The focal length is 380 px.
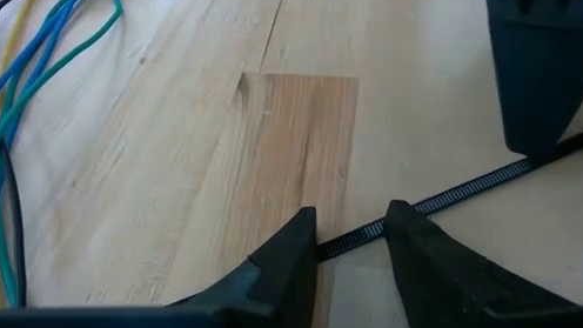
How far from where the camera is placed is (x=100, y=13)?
0.19 m

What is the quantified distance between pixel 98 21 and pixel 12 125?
0.06 meters

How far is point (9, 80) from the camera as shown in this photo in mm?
180

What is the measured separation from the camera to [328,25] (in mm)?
165

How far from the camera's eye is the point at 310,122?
0.14 metres

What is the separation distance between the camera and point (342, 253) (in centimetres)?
11.6

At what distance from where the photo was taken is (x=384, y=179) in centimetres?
12.5

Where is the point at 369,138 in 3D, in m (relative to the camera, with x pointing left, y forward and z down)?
(-0.028, 0.134, -0.009)

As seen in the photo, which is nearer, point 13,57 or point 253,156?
point 253,156

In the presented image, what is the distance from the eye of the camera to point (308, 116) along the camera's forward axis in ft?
0.46

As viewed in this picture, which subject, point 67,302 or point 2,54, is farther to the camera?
point 2,54

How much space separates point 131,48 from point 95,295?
0.360 feet

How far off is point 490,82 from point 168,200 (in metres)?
0.13

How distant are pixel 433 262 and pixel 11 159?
15.8cm

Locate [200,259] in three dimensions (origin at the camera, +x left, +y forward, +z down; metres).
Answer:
(0.029, 0.124, 0.030)

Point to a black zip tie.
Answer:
(494, 176)

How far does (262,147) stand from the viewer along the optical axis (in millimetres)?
137
